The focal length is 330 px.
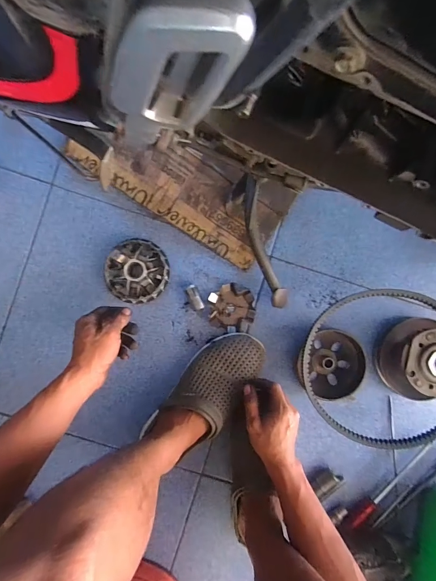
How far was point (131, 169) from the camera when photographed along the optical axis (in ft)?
1.91

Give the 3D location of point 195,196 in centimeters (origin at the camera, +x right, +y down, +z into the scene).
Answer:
(-3.8, -16.0, 57.2)

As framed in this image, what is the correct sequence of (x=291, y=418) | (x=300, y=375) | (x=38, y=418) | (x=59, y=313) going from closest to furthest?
1. (x=38, y=418)
2. (x=291, y=418)
3. (x=300, y=375)
4. (x=59, y=313)

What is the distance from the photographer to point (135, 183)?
574mm

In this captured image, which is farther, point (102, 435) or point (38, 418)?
point (102, 435)

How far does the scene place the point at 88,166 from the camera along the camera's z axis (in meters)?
0.58

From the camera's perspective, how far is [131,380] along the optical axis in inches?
22.33

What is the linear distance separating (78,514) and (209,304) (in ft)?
1.29

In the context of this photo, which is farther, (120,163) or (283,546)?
(120,163)

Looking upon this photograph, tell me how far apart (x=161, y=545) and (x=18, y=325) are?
46.2 centimetres

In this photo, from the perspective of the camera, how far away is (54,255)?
586 mm

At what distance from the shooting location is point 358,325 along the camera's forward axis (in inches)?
22.30

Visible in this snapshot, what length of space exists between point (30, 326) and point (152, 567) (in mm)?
468

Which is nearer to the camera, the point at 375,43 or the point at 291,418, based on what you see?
the point at 375,43

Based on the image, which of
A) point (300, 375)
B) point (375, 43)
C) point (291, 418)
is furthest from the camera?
point (300, 375)

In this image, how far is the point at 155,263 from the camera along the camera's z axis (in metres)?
0.57

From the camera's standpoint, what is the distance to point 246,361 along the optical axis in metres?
0.53

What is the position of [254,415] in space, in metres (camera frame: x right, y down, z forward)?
(0.054, 0.183, 0.465)

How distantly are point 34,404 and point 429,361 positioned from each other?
54.7cm

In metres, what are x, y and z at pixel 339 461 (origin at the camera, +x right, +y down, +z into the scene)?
(0.215, 0.304, 0.555)

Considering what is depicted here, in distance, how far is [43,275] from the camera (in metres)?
0.58

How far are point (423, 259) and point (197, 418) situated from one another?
1.561 ft

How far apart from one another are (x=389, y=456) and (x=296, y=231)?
16.91 inches
